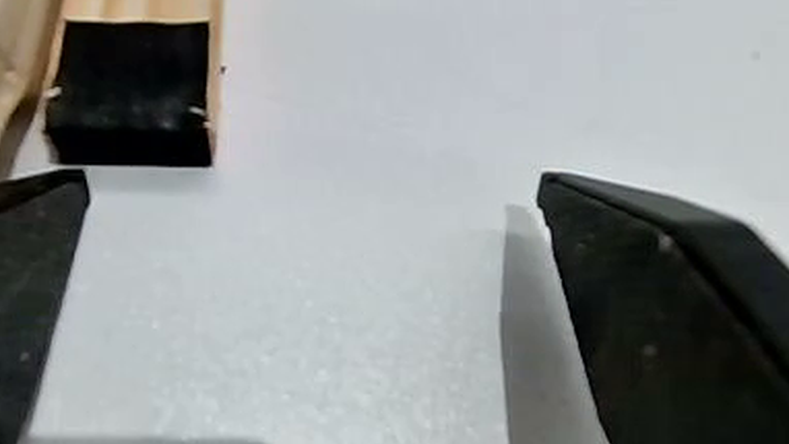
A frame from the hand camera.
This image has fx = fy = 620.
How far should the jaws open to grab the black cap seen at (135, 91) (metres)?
About 0.024 metres
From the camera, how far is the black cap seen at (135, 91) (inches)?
About 4.0 inches
